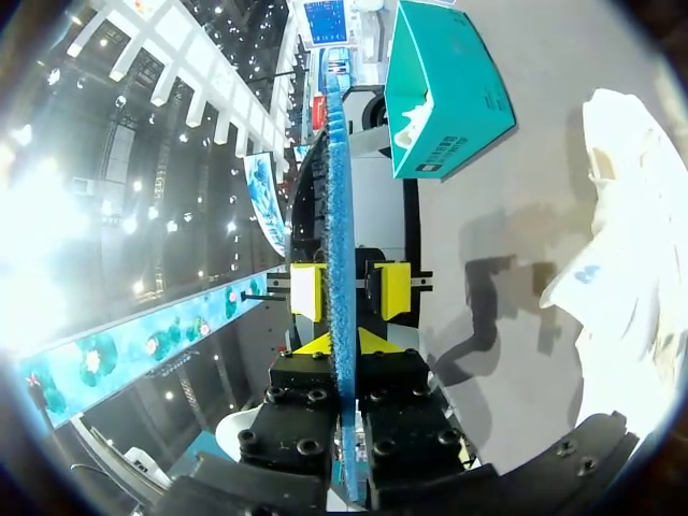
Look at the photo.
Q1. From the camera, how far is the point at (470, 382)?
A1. ~38.6 centimeters

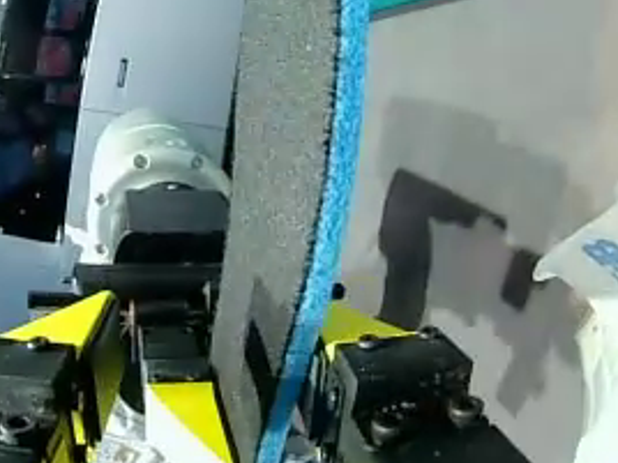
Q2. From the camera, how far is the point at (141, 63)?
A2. ~226.9 centimeters

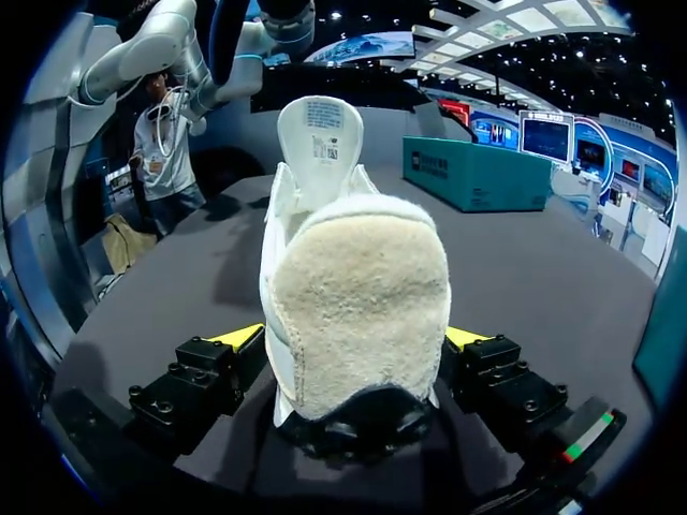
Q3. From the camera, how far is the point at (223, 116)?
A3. ~198.9 centimeters

